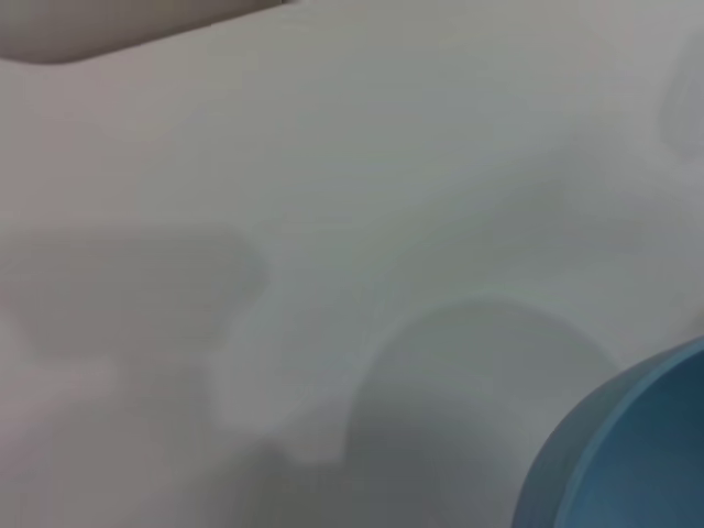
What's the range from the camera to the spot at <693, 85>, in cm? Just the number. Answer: 39.3
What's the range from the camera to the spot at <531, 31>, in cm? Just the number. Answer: 37.8
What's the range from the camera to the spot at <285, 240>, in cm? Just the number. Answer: 29.2
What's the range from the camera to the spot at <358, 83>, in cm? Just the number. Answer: 33.5
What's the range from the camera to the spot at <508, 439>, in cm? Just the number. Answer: 28.2
